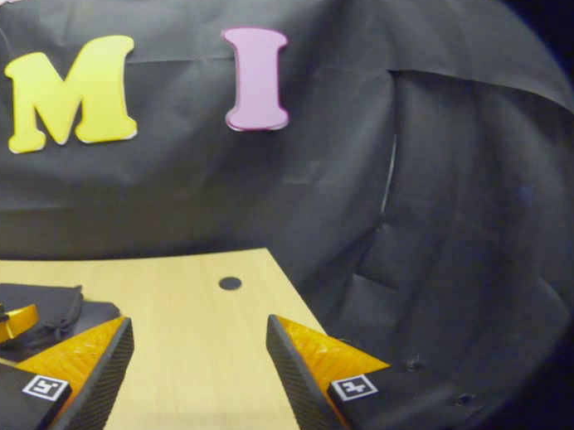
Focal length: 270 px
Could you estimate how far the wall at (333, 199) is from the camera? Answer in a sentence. The wall at (333, 199) sits about 30.7 inches away.
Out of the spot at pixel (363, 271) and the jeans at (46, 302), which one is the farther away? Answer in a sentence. It would be the spot at pixel (363, 271).
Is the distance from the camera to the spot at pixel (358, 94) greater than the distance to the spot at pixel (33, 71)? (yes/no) Yes
